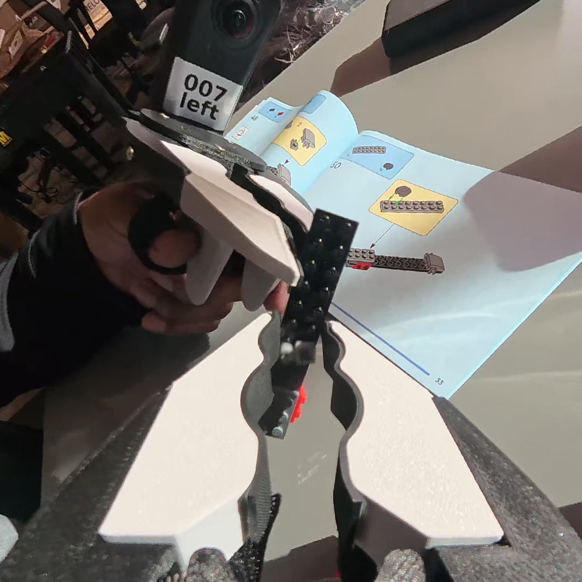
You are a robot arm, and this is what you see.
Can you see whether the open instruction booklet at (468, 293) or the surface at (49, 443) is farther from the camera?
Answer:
the surface at (49, 443)
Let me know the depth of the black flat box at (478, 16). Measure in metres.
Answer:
0.329 m
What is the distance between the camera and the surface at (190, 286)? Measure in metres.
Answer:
0.192 m
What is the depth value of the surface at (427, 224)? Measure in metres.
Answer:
0.236 m
